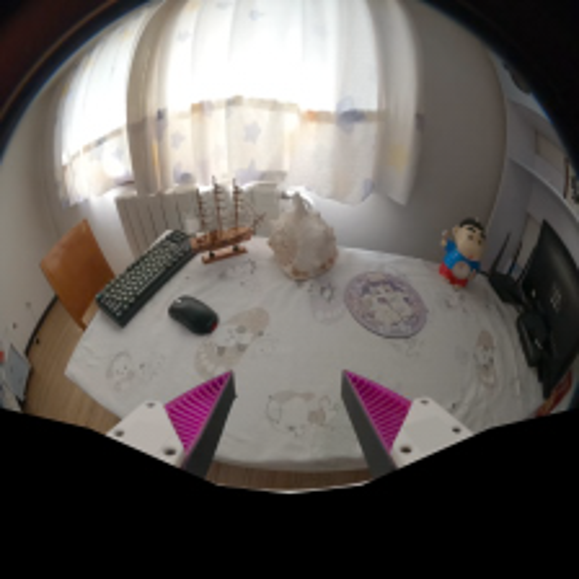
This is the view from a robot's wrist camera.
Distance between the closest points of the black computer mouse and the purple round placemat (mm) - 292 millimetres
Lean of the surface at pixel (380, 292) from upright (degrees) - 90 deg
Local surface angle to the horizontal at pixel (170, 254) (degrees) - 7 deg
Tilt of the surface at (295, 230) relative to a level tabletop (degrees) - 57 deg
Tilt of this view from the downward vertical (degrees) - 45 deg
